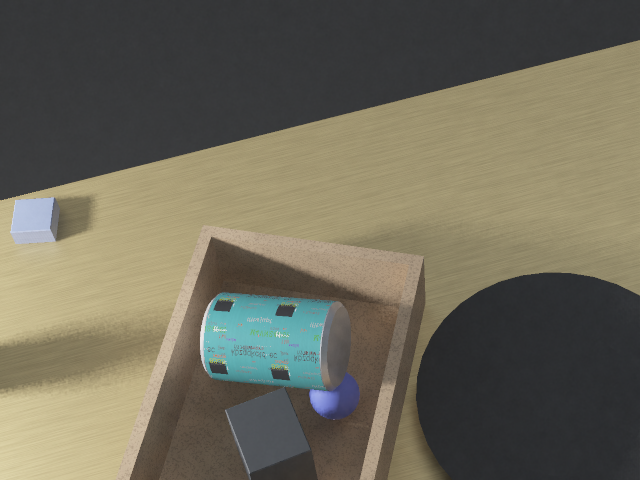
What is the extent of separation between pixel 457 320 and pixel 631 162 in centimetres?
25.3

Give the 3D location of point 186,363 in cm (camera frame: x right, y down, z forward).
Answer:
(-11.6, 10.8, 111.2)

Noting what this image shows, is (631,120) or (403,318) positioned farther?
(631,120)

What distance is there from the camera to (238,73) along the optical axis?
2.225 m

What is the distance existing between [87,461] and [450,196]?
420mm

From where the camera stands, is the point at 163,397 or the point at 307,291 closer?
the point at 163,397

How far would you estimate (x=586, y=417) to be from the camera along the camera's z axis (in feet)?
3.536

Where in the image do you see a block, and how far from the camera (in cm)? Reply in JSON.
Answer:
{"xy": [35, 220], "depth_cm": 123.0}

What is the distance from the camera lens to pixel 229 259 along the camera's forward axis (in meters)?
1.158

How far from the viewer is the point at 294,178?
1257 mm

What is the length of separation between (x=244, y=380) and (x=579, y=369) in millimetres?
291

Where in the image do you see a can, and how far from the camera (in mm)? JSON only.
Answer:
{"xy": [276, 341], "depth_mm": 1026}

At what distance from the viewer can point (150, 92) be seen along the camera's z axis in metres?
2.218

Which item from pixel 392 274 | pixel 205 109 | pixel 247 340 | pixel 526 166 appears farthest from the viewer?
pixel 205 109

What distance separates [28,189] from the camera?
2.117 meters

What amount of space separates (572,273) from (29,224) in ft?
1.687

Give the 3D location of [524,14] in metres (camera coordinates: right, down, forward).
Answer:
(0.360, -0.397, 2.246)

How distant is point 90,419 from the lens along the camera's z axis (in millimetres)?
1123

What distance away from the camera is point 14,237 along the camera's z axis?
48.45 inches
